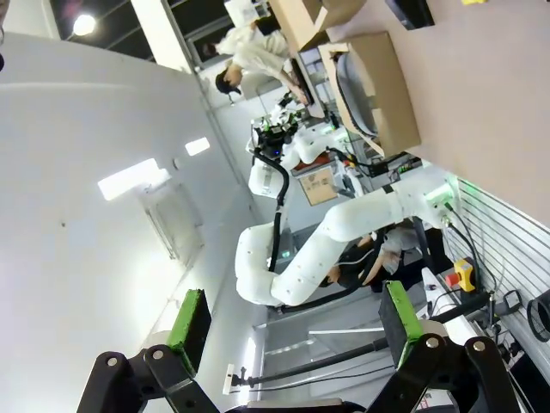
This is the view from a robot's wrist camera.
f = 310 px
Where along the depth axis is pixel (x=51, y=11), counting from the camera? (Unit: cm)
368

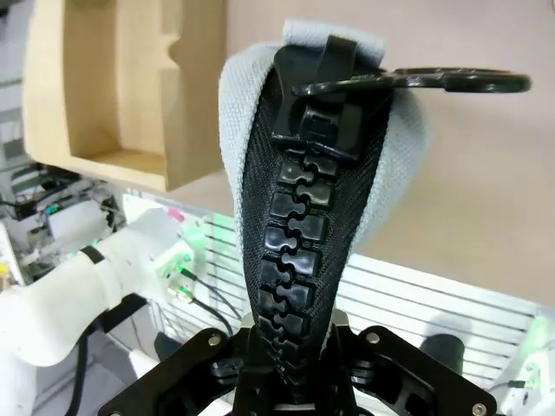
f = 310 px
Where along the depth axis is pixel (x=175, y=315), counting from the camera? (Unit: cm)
75

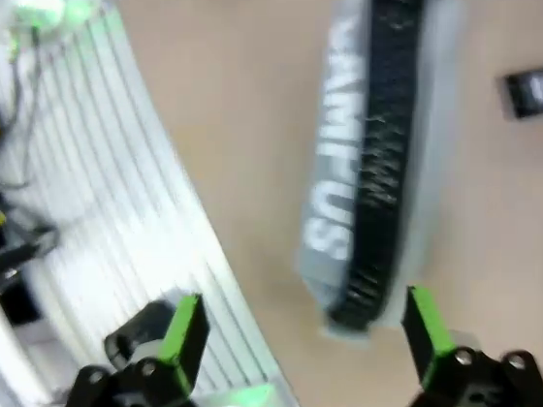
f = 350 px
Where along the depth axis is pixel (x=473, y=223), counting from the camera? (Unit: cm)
23

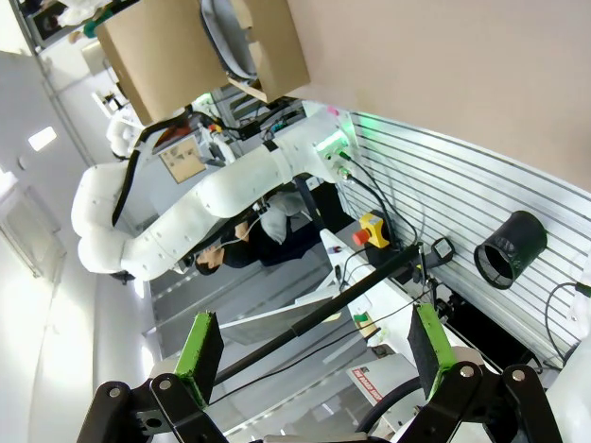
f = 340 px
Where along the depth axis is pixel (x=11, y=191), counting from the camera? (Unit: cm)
224

